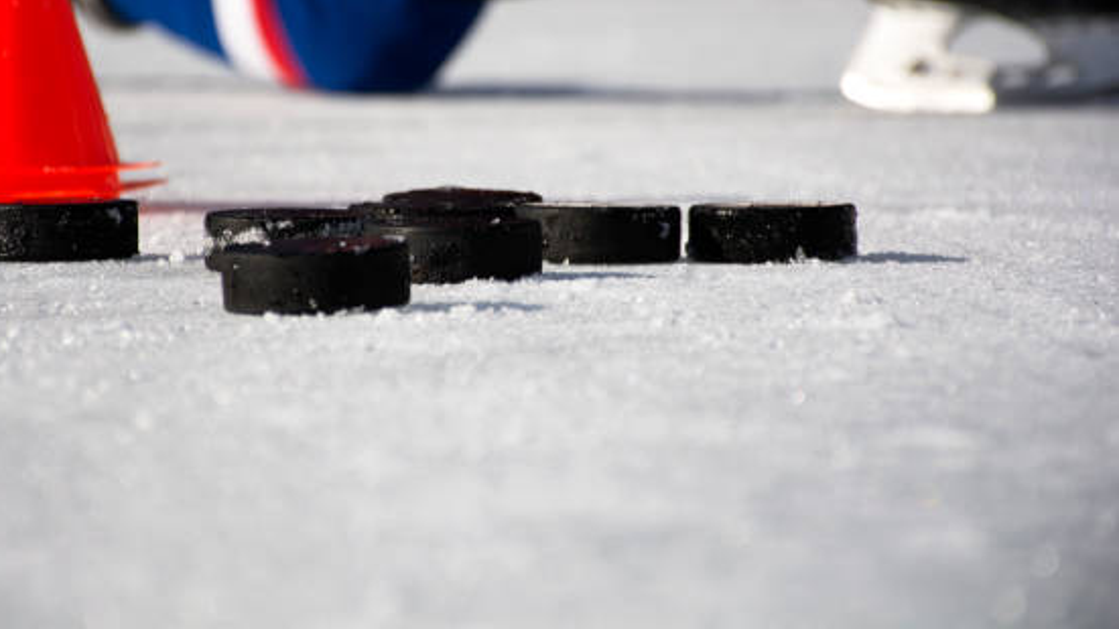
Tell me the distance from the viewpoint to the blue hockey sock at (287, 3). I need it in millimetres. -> About 1923 mm
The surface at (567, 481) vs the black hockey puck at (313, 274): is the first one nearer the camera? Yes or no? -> Yes
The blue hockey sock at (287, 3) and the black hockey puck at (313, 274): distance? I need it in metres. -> About 0.927 m
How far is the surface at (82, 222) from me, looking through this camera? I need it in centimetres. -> About 114.3 cm
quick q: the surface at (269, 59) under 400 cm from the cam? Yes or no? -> Yes
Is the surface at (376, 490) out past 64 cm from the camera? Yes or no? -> Yes
